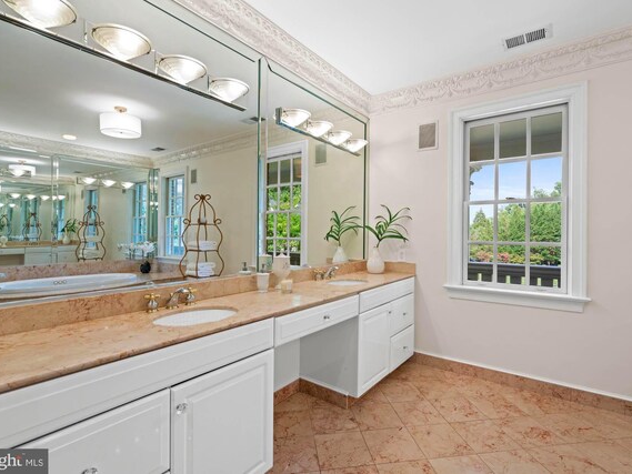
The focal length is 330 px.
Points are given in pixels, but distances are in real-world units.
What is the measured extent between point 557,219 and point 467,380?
4.89 ft

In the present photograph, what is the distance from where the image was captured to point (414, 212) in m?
3.01

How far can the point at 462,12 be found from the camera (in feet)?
6.60

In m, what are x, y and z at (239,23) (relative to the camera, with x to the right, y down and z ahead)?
(-0.47, -1.31, 2.02)

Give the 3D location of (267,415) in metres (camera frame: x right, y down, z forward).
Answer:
(-0.22, 0.82, 1.50)

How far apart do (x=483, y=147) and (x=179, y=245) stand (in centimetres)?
260

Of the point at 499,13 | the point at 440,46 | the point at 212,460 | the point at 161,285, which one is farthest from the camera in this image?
the point at 440,46

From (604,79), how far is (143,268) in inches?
125

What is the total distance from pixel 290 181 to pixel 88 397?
1.88 metres

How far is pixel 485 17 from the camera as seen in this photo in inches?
80.5

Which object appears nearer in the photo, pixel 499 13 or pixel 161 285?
pixel 161 285

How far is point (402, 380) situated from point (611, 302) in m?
1.60

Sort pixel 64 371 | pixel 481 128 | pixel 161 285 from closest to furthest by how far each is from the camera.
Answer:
pixel 64 371 → pixel 161 285 → pixel 481 128

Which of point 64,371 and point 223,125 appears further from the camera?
point 223,125

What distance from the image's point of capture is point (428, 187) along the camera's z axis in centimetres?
294

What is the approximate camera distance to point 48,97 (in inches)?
54.3

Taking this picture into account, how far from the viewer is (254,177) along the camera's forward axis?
2.19 m

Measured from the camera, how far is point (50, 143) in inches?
55.3

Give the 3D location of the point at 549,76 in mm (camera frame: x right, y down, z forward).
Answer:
(1764, -1217, 2405)

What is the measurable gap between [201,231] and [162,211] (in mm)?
247

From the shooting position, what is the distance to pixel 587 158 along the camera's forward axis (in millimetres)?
2253

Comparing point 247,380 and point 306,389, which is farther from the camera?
point 306,389

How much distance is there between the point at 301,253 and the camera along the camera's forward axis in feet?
8.73
